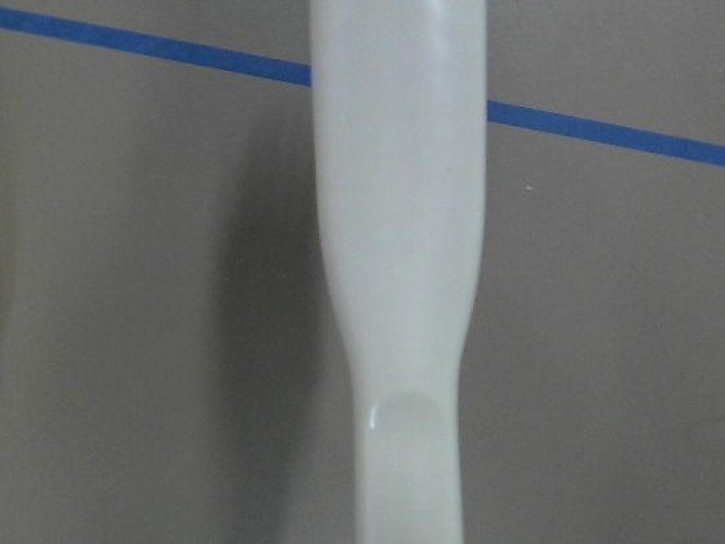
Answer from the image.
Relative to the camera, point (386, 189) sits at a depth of 11.9 cm.
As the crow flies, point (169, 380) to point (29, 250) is 9.4 cm.
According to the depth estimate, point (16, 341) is 30.2 cm from the camera.
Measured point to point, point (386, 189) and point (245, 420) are 22.2 cm apart.
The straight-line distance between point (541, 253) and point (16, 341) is 26.8 cm.
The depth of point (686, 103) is 31.0 cm.
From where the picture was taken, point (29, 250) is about 29.9 cm away.
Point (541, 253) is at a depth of 31.3 cm.
